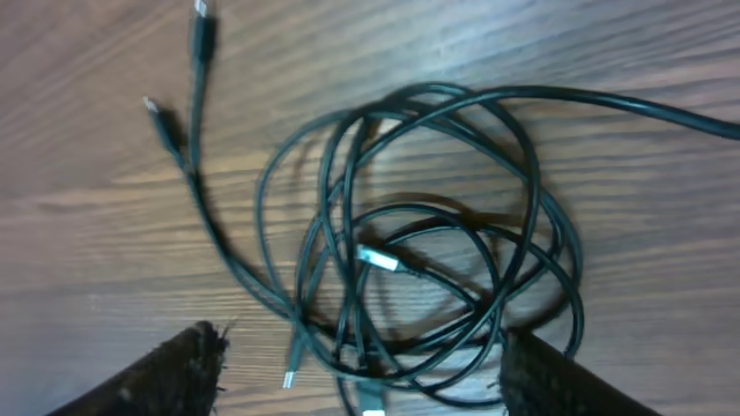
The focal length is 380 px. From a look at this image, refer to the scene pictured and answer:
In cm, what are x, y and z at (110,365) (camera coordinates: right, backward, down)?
(-21.2, -30.8, 13.2)

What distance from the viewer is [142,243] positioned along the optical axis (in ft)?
0.84

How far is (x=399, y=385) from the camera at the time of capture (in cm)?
22.8

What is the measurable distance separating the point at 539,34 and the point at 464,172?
68 millimetres

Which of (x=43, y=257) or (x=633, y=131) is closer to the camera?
(x=633, y=131)

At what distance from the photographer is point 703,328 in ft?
0.58

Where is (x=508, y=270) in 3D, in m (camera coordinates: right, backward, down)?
(0.068, -0.180, 0.031)

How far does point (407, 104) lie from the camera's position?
7.15 inches

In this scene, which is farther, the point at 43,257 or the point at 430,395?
the point at 43,257

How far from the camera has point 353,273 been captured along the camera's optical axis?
0.677ft

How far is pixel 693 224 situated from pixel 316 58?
7.50 inches

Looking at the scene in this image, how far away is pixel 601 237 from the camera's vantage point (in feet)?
0.58

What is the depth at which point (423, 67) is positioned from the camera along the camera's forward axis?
0.18 m

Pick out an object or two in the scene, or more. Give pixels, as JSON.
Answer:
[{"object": "cables", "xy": [428, 254]}]

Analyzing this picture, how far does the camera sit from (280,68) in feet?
0.64

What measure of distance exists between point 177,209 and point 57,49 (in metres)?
0.12

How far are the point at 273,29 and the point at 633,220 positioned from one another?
7.71 inches

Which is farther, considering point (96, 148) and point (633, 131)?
point (96, 148)
